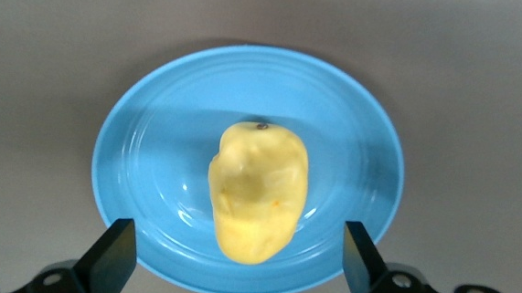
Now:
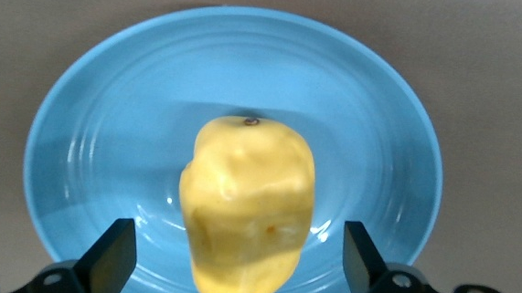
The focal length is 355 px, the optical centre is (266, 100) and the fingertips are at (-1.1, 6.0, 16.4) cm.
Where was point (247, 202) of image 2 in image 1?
[260, 184]
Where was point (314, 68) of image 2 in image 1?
[308, 86]
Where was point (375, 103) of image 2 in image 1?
[354, 113]
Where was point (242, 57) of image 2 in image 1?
[255, 77]
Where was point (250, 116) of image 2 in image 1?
[261, 121]
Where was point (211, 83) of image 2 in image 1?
[232, 96]
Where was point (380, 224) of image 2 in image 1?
[359, 204]
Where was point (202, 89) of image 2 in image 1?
[225, 101]
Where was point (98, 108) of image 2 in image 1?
[144, 115]
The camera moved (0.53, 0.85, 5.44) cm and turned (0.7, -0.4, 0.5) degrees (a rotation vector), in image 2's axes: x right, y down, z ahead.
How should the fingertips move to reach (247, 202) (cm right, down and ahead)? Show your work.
In image 1: (260, 184)
Lens distortion: small
Without the rotation = (260, 184) rotated by (-0.7, 0.4, -0.5) degrees = (263, 189)
Parallax in x = 263 − 247 = 16 px
Pixels from centre = 263 − 266 = -3 px
Depth = (focal length × move right − pixels from centre × move ahead) / parallax = (355 × 0.53 − (-3) × 5.44) / 16 = (188.15 − (-16.32)) / 16 = 204.47 / 16 = 12.8 cm
Right of the camera = (x − centre x) × depth / focal length = (247 − 266) × 12.8 / 355 = -0.7 cm
Down from the camera = (y − centre y) × depth / focal length = (202 − 100) × 12.8 / 355 = 3.7 cm
Offset = (right, down, depth) − fingertips = (-0.7, 3.7, 12.8) − (-1.1, 6.0, 16.4) = (0.4, -2.3, -3.6) cm
Between the fingers? no
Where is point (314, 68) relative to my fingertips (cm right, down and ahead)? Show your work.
In image 1: (308, 86)
Lens distortion: small
Without the rotation = (308, 86) rotated by (-0.7, 0.4, -0.5) degrees = (310, 90)
Parallax in y = 90 − 68 = 22 px
Pixels from centre = 90 − 100 = -10 px
Depth = (focal length × move down − pixels from centre × move ahead) / parallax = (355 × 0.85 − (-10) × 5.44) / 22 = (301.75 − (-54.4)) / 22 = 356.15 / 22 = 16.2 cm
Right of the camera = (x − centre x) × depth / focal length = (314 − 266) × 16.2 / 355 = 2.2 cm
Down from the camera = (y − centre y) × depth / focal length = (68 − 100) × 16.2 / 355 = -1.5 cm
Offset = (right, down, depth) − fingertips = (2.2, -1.5, 16.2) − (-1.1, 6.0, 16.4) = (3.3, -7.5, -0.2) cm
Between the fingers? no
